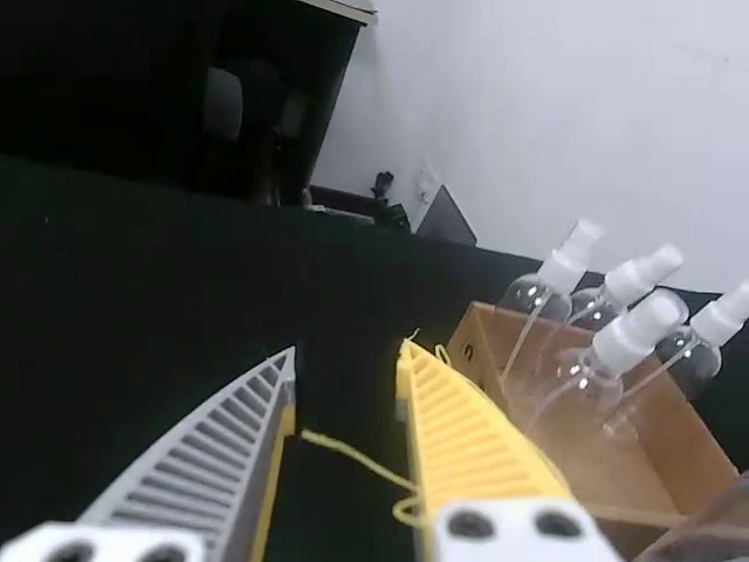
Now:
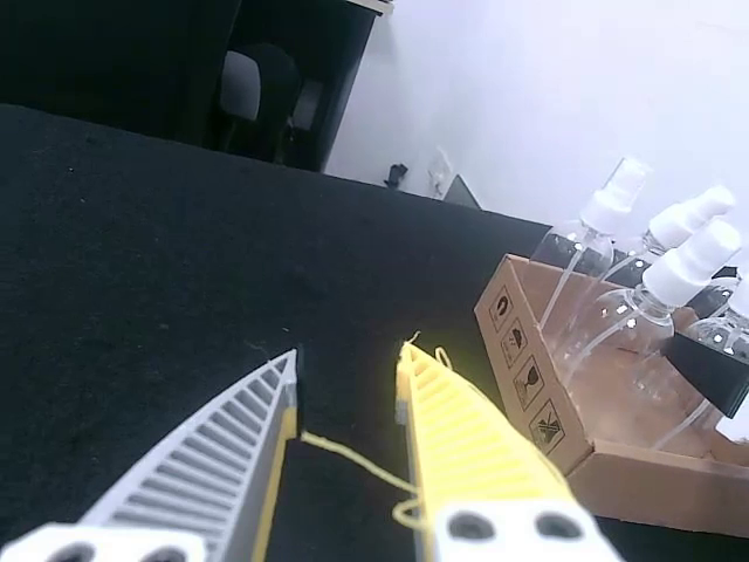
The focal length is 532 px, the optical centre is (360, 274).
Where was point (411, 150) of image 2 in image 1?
[397, 157]
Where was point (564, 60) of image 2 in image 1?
[545, 76]
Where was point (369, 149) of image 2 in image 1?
[355, 157]
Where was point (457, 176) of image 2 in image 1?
[442, 186]
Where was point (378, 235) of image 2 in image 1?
[353, 277]
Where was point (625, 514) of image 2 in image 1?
hidden
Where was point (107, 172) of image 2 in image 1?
[85, 224]
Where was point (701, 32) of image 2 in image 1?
[676, 54]
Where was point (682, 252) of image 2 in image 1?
[627, 323]
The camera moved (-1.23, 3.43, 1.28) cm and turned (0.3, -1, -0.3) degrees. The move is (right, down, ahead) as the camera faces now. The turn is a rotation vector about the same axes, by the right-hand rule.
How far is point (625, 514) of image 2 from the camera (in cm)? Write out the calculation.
Same point in image 1: hidden, so can't triangulate
Depth ≈ 27.2 cm
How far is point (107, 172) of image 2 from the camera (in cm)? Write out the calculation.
Same point in image 1: (85, 224)
Lens distortion: small
Without the rotation = (85, 224) rotated by (-0.3, 1, 0.3) degrees = (97, 226)
Disparity in y = 226 - 172 = 54 px
Pixels from centre = 226 - 274 = -48 px
Depth = (focal length * move down - pixels from centre * move ahead) / disparity = (532 * 3.43 - (-48) * 1.28) / 54 = (1824.76 - (-61.44)) / 54 = 1886.2 / 54 = 34.9 cm
